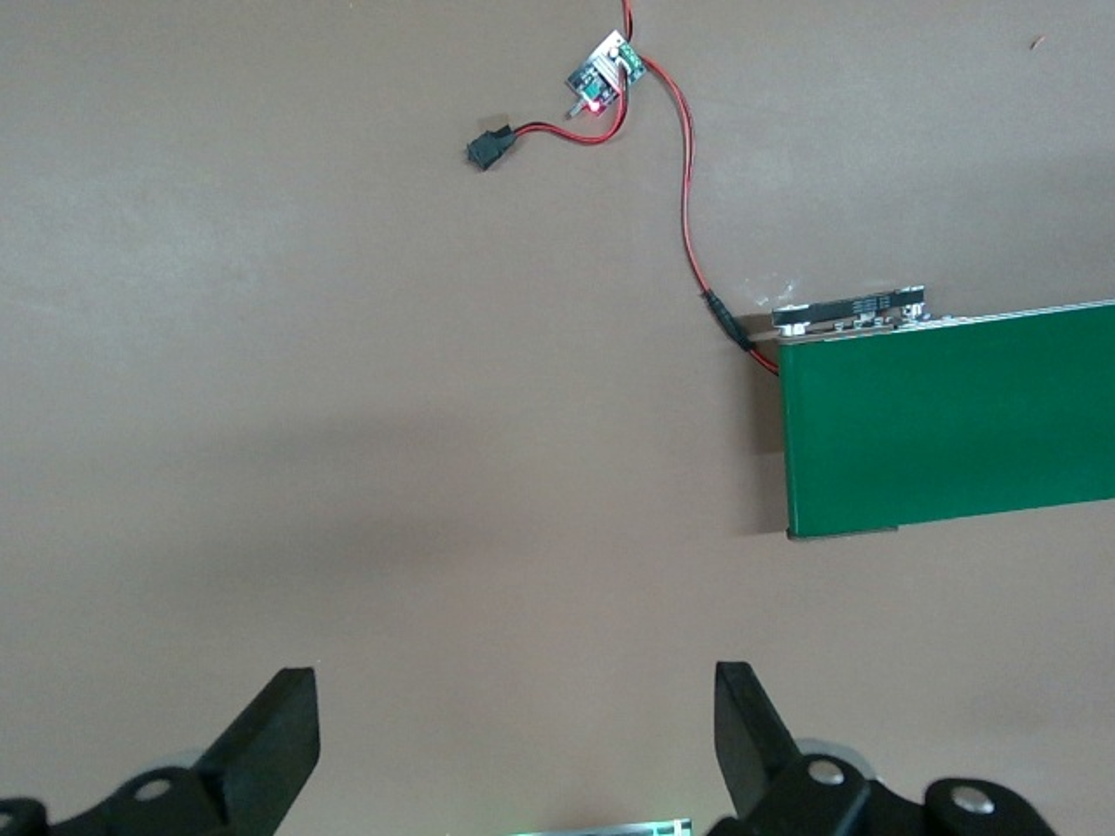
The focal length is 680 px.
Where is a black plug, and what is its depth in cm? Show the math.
Position in the image: (485, 148)
Opposite edges: (473, 161), (508, 126)
Size in pixels = sqrt((508 - 473)^2 + (161 - 126)^2) = 49 px
Physical size: about 3.7 cm
Distance from the camera = focal length * physical size / size in pixels = 680 * 3.7 / 49 = 51.3 cm
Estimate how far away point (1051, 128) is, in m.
0.52
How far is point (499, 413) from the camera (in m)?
0.56
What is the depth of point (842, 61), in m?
0.51
